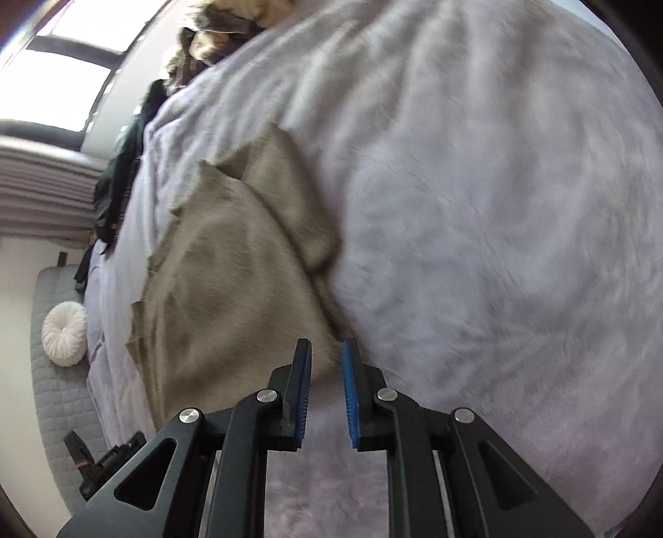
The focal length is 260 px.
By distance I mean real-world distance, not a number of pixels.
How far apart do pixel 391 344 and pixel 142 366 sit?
475mm

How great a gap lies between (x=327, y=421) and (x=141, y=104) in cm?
109.7

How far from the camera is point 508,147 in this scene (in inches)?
4.21

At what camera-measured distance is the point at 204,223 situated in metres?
0.267

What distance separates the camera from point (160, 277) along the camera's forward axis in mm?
344

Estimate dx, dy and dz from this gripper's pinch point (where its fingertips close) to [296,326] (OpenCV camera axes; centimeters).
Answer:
(-2.2, -0.5, 4.9)

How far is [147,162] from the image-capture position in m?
0.489

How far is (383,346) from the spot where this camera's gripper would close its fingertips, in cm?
3.8

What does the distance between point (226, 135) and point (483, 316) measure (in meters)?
0.315

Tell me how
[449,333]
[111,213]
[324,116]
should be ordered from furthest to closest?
[111,213], [324,116], [449,333]

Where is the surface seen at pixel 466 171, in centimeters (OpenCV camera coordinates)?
(8.6, -6.7, 12.8)

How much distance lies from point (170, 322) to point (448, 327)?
13.18 inches

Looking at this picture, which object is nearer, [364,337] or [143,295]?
[364,337]

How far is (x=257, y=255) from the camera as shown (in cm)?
21.4

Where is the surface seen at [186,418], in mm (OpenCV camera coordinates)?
(-43, 42, 63)

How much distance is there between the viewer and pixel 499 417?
0.330 feet

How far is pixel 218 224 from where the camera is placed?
0.251 metres

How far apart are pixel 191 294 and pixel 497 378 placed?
11.98 inches

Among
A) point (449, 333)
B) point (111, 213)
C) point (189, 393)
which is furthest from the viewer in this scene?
point (111, 213)

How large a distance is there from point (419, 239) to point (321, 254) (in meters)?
0.066

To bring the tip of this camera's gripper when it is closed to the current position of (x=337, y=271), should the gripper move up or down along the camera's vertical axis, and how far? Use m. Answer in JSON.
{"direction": "up", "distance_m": 0.044}

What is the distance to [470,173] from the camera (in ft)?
0.414

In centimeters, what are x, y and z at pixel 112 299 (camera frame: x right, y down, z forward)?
(-59.6, 4.9, 53.1)

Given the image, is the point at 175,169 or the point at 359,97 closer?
the point at 359,97

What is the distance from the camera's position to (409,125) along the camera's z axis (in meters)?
0.153

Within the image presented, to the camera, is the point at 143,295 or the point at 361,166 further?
the point at 143,295

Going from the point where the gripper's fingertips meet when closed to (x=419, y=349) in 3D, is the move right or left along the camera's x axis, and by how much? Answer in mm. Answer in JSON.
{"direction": "right", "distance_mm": 52}
